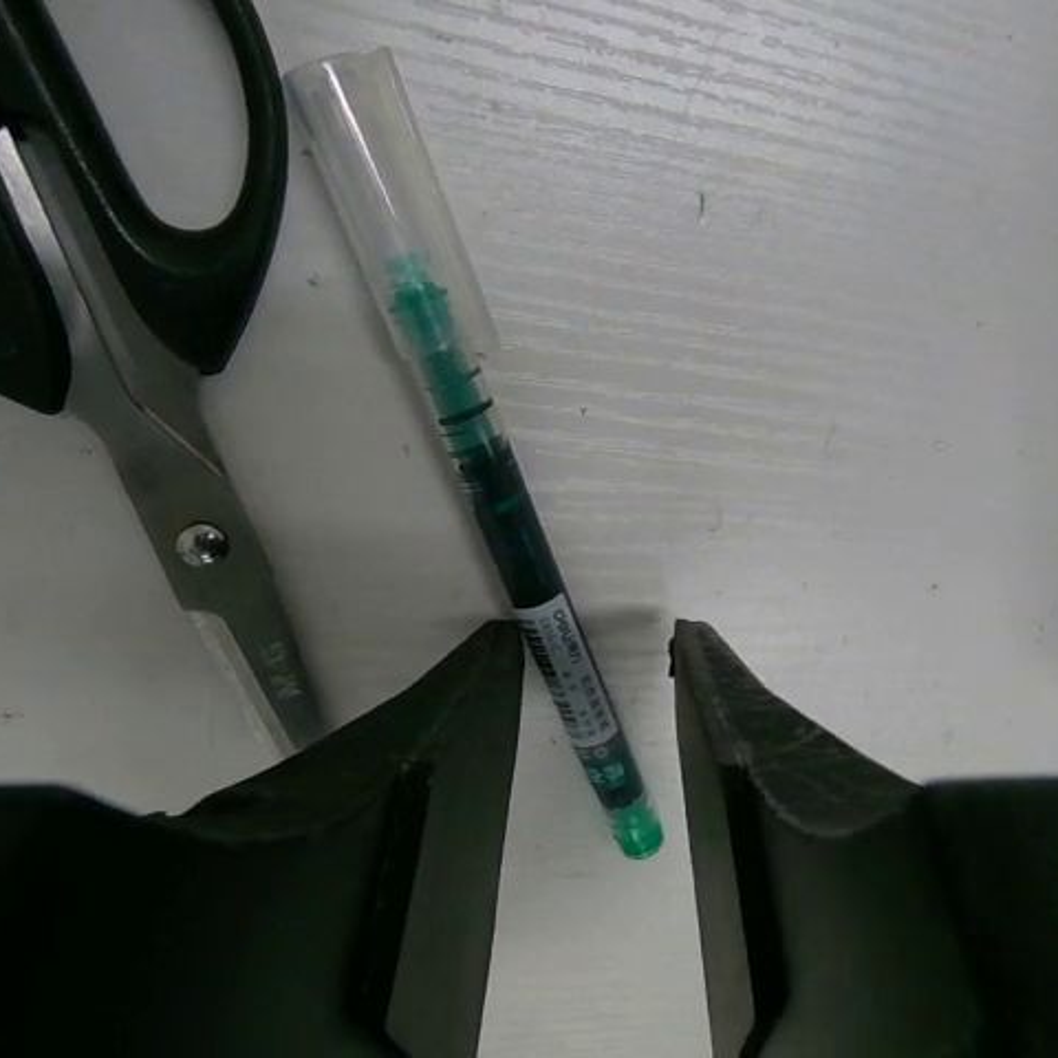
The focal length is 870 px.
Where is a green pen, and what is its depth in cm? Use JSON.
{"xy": [347, 98], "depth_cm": 11.6}
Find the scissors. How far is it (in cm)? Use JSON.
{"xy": [91, 309], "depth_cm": 11.5}
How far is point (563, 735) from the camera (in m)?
0.160
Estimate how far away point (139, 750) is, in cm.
14.0
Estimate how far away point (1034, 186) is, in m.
0.147
